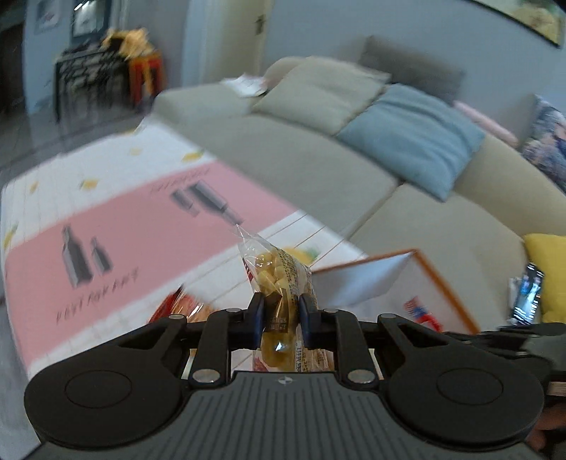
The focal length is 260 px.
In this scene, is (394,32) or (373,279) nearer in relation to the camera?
(373,279)

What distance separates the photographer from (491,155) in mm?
742

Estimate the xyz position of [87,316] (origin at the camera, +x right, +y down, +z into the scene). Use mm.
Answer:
(-286, 117, 292)

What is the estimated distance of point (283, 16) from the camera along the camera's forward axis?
4.033 feet

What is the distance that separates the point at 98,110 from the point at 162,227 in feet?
9.798

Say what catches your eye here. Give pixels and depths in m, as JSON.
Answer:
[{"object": "orange box", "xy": [439, 282], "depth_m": 0.318}]

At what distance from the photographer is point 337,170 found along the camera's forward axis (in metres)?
0.736

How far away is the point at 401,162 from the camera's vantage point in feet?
2.463

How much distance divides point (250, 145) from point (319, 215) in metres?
0.358

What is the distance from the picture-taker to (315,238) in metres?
0.506

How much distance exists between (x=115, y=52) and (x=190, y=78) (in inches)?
40.57

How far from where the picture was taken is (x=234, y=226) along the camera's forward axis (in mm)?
493

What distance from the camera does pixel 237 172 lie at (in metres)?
0.644

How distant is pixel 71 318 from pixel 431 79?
1.363 m

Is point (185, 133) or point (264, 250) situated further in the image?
point (185, 133)

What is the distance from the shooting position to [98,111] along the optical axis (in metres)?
2.232

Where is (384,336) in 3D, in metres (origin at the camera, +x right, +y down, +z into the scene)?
(0.036, 0.036, 0.086)

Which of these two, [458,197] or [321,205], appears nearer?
[321,205]
